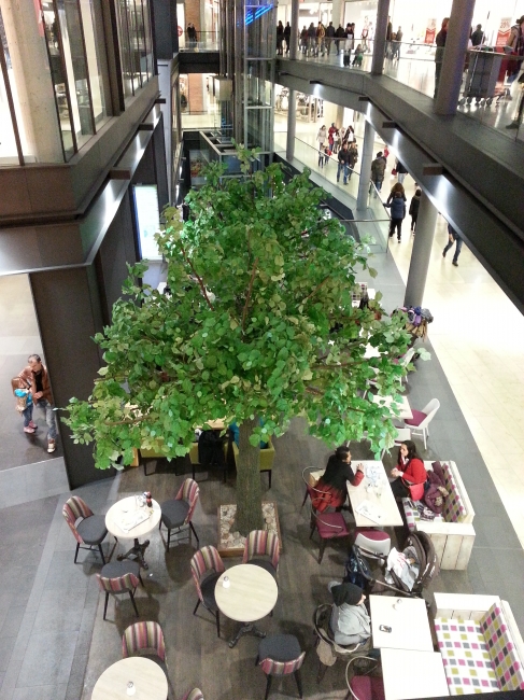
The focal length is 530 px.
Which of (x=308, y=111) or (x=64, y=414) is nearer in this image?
(x=64, y=414)

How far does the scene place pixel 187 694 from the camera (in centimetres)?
473

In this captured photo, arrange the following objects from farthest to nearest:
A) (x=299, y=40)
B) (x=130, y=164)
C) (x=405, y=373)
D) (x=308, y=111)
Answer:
(x=308, y=111)
(x=299, y=40)
(x=130, y=164)
(x=405, y=373)

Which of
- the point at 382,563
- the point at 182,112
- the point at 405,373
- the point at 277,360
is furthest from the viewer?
the point at 182,112

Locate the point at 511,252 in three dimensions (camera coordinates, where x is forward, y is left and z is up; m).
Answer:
(4.68, -2.21, 0.86)

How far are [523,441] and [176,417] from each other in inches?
276

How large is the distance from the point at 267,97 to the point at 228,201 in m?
17.5

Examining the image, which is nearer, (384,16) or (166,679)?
(166,679)

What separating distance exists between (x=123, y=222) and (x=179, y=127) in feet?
43.5

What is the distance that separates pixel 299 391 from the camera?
4016 millimetres

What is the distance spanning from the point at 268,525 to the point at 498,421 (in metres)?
4.71

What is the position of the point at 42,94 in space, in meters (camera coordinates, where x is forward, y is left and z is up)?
(5.20, 2.16, 2.52)

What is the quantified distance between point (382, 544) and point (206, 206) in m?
4.34

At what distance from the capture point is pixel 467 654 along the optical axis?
17.3ft

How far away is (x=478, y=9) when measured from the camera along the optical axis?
15164 millimetres

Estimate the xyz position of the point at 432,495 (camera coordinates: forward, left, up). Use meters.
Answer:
(6.87, -2.21, -1.90)

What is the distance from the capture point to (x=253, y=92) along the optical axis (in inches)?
787

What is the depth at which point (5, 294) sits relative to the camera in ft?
42.9

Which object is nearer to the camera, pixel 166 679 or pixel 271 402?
pixel 271 402

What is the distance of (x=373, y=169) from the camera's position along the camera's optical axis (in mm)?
17312

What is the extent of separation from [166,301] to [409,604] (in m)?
3.94

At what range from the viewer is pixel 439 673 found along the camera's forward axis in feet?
16.0

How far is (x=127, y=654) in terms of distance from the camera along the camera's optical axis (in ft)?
16.6
